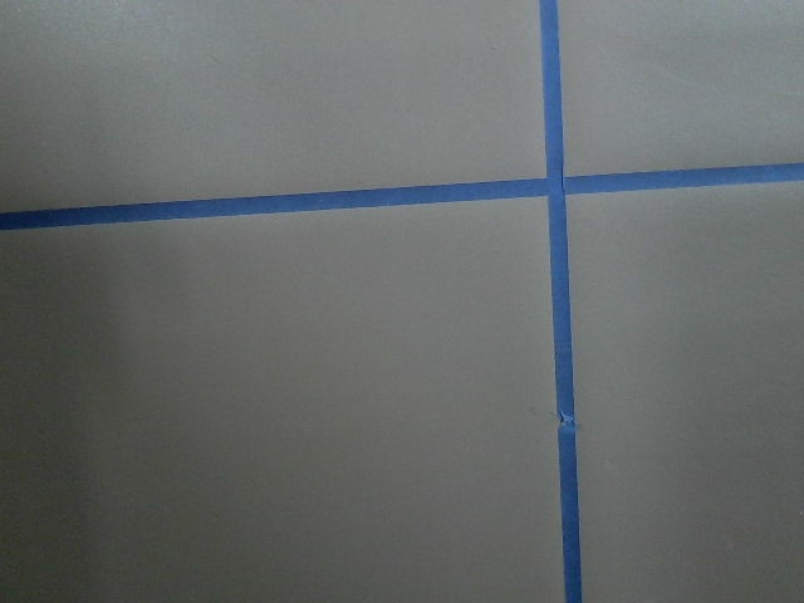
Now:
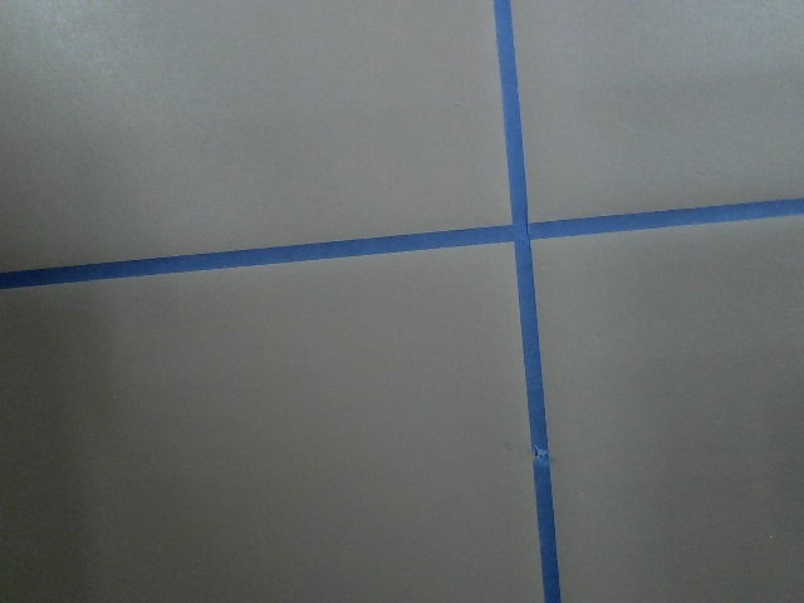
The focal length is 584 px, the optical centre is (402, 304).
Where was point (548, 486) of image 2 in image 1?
[573, 454]
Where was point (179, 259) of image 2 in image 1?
[192, 204]
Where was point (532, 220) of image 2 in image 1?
[567, 174]
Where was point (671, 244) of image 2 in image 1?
[713, 204]
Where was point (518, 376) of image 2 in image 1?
[546, 338]
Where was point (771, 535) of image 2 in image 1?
[802, 512]
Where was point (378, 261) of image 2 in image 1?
[403, 213]
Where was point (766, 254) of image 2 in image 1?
out of view
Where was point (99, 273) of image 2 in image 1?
[107, 216]
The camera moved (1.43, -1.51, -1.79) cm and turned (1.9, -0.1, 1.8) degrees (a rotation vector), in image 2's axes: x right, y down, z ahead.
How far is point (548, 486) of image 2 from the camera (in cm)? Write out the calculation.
In image 1: (573, 454)
Lens distortion: small
With the camera's turn undone = (573, 454) rotated by (-1.9, 0.1, -1.8) degrees = (581, 469)
Shift in x = 581 - 548 = 33 px
Pixels from centre = 581 - 402 = 179 px
Depth = (focal length × move right - pixels from centre × move ahead) / shift = (584 × 1.43 - 179 × (-1.79)) / 33 = (835.12 - (-320.41)) / 33 = 1155.53 / 33 = 35.0 cm
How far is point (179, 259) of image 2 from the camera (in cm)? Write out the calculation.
In image 1: (192, 204)
Lens distortion: small
With the camera's turn undone = (192, 204) rotated by (-1.9, 0.1, -1.8) degrees = (191, 230)
Shift in y = 230 - 259 = -29 px
Pixels from centre = 230 - 304 = -74 px
Depth = (focal length × move down - pixels from centre × move ahead) / shift = (584 × (-1.51) - (-74) × (-1.79)) / (-29) = (-881.84 - 132.46) / (-29) = -1014.3 / (-29) = 35.0 cm
